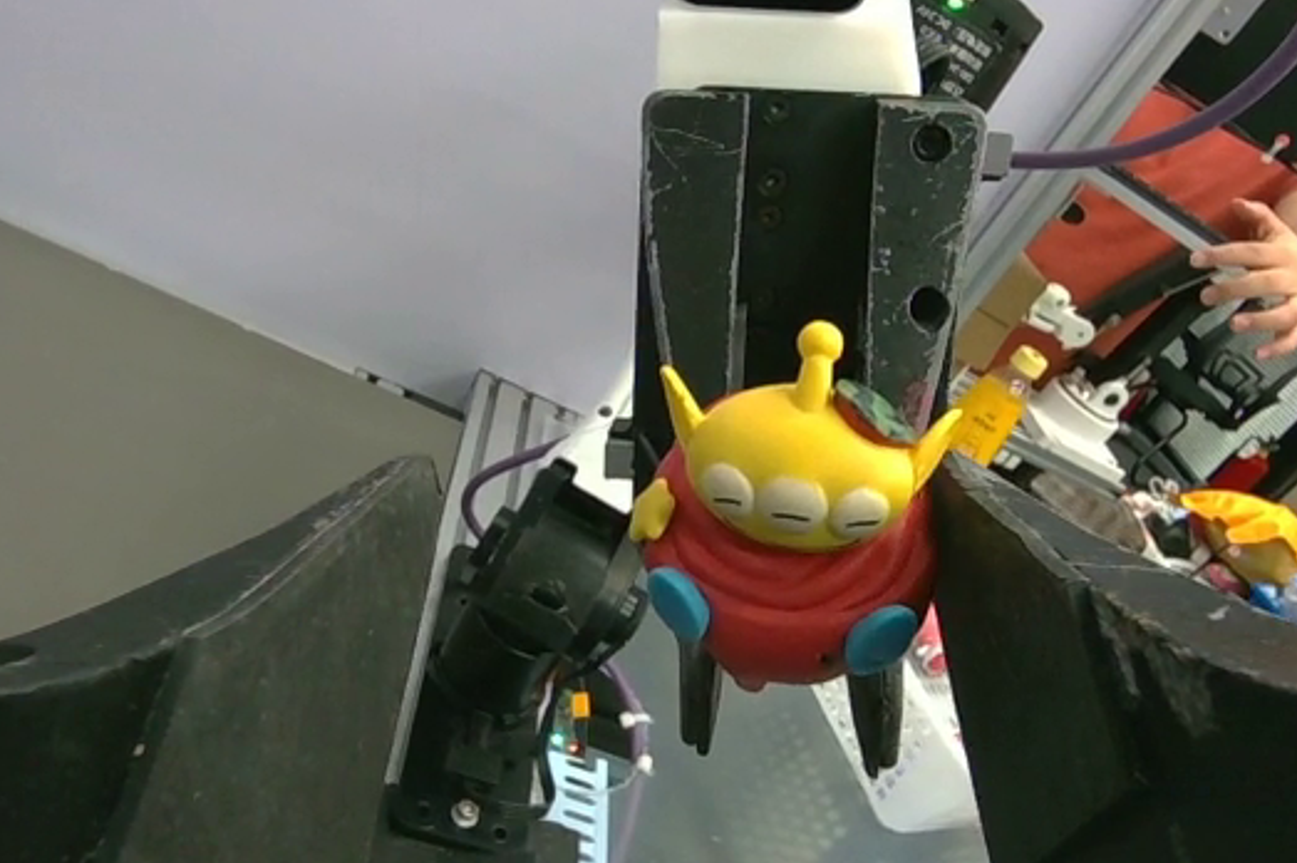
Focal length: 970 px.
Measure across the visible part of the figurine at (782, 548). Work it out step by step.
True size ≈ 4.9 cm
Opposite edges: (762, 685), (817, 322)
Apparent size = √((817 − 762)² + (685 − 322)²) = 367 px
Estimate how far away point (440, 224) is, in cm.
73.6
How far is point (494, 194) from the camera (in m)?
0.73
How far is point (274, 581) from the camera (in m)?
0.09
